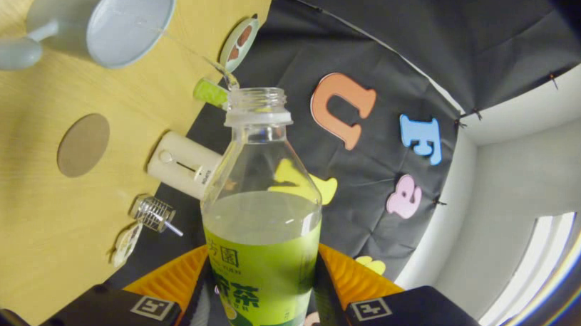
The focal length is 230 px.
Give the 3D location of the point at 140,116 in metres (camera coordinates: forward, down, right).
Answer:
(0.417, -0.116, -0.329)

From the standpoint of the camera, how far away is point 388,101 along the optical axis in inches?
39.24

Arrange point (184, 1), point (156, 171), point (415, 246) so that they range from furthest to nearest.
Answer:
point (415, 246) > point (156, 171) > point (184, 1)

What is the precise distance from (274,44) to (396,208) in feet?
3.40

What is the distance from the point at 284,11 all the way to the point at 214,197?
1060 mm

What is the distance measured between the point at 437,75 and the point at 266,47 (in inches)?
37.34

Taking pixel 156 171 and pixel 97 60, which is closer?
pixel 97 60

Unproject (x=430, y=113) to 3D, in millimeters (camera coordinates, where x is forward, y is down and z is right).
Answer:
(1100, -306, 810)

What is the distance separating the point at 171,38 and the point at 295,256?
46.8 centimetres

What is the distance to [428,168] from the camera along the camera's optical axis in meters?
1.12

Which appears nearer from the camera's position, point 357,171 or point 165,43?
point 165,43

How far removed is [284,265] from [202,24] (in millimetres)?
566

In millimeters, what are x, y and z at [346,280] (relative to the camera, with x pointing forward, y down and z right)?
(91, 62, 27)

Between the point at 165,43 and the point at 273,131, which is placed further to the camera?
the point at 165,43

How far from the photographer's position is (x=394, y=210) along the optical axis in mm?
1053

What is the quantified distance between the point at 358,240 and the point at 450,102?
3.629ft

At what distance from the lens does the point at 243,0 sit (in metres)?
0.50

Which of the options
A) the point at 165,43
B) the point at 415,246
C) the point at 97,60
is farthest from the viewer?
the point at 415,246

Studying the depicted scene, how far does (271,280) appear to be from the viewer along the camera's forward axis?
9.1cm

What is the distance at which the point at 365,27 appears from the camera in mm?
878

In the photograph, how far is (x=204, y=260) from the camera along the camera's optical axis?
108 millimetres

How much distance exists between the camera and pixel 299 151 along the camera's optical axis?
88.9cm

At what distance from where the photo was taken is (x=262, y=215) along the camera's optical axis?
0.09 metres
